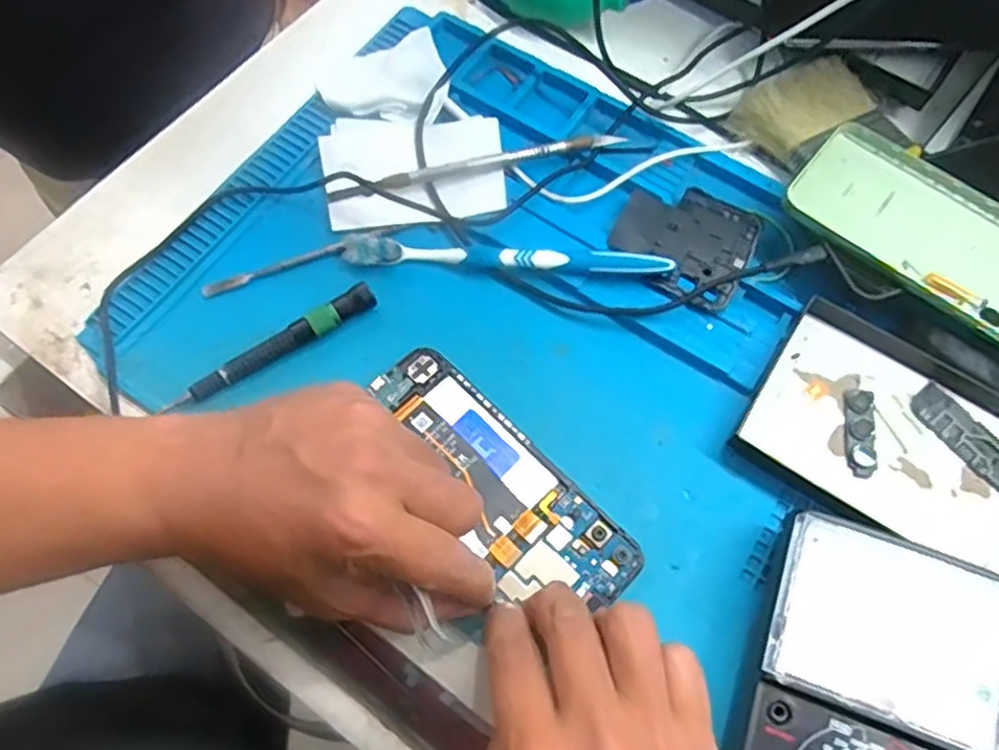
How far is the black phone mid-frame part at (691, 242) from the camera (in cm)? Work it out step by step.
Opposite edges: (625, 204), (747, 266)
Real size across the view ≈ 8.0 cm
Size in the image = √((747 - 625)² + (266 - 204)²) = 137 px
Focal length ≈ 700 px
Distance = focal length × real size / size in the image = 700 × 8.0 / 137 = 40.9 cm
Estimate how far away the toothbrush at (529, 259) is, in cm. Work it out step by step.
Opposite edges: (342, 249), (674, 261)
Real size across the view ≈ 18.8 cm
Size in the image = √((674 - 342)² + (261 - 249)²) = 332 px
Distance = focal length × real size / size in the image = 700 × 18.8 / 332 = 39.6 cm
